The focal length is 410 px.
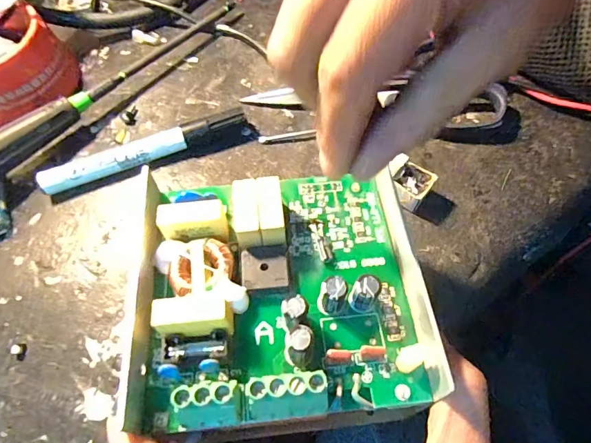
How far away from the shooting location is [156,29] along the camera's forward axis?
0.351m

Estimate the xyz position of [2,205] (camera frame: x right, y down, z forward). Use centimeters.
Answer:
(-19.0, -1.0, 26.6)

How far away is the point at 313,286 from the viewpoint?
172 mm

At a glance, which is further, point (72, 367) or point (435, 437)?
point (72, 367)

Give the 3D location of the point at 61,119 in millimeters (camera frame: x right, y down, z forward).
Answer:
(-160, -70, 281)

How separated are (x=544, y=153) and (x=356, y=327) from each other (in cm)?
19.7

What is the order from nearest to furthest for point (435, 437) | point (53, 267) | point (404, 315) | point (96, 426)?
point (435, 437) < point (404, 315) < point (96, 426) < point (53, 267)

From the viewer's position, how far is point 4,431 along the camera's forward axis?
206 mm

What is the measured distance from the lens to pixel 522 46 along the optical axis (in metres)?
0.129

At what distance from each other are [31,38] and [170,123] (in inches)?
4.25

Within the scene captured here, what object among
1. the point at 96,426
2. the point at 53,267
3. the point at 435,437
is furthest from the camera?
the point at 53,267

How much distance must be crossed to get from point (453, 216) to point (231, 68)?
0.661ft

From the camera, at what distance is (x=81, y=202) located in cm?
26.8

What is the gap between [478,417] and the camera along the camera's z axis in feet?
0.464

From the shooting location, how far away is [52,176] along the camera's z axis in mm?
263

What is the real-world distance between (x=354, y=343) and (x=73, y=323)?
6.51 inches

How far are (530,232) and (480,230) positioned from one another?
0.103 ft

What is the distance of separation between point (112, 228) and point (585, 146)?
0.313m

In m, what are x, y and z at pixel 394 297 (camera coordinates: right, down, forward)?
(0.041, 0.031, 0.169)

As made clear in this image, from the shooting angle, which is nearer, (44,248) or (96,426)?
(96,426)

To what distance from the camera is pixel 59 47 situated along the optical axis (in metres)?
0.307

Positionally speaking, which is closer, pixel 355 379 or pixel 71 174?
pixel 355 379

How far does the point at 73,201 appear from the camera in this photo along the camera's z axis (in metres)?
0.269
